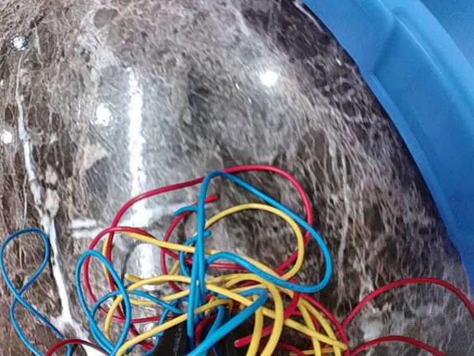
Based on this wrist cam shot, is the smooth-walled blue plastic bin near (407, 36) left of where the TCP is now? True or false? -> False
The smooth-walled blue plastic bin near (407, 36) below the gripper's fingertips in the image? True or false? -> False
